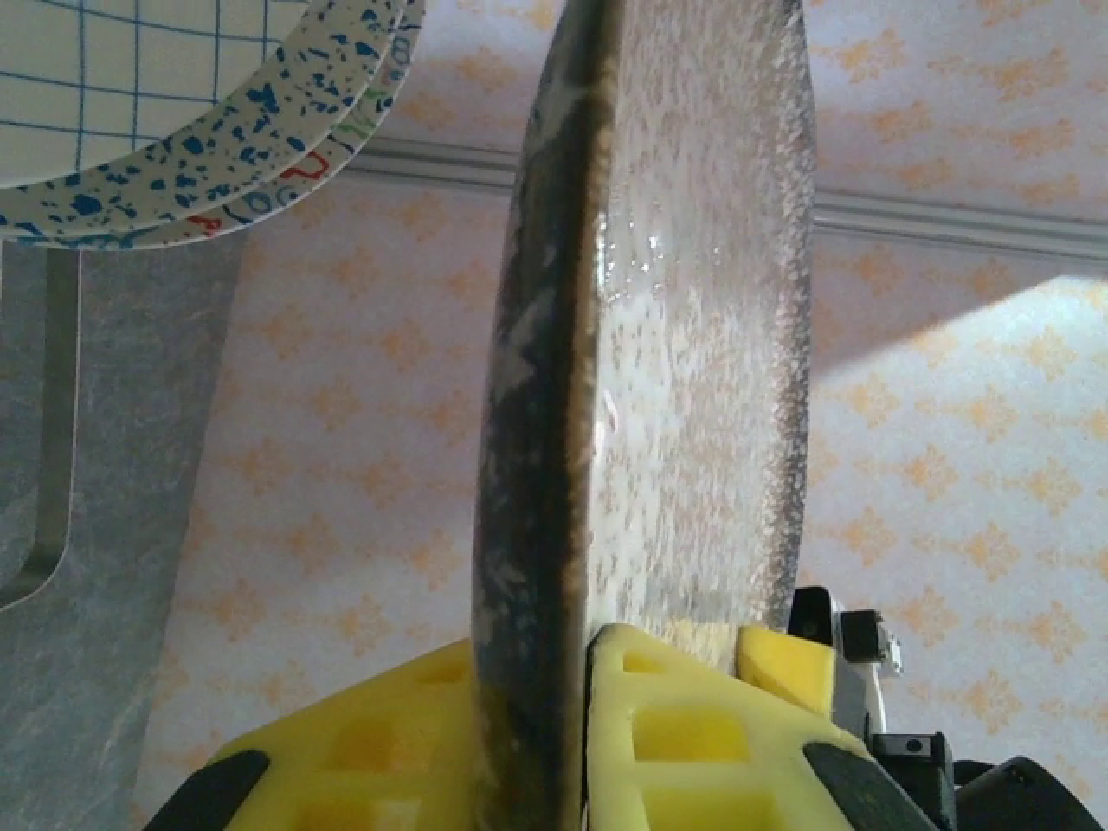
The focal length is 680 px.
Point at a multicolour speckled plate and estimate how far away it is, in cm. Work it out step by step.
Position in the image: (267, 125)
Edges: (50, 236), (394, 28)
Size in pixels = sqrt((394 - 50)^2 + (236 - 28)^2) = 402 px
Physical size ≈ 13.3 cm
Depth = focal length * physical size / size in pixels = 680 * 13.3 / 402 = 22.5 cm
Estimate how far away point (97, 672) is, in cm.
50.7
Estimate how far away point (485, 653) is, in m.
0.065
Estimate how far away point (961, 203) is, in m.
0.705
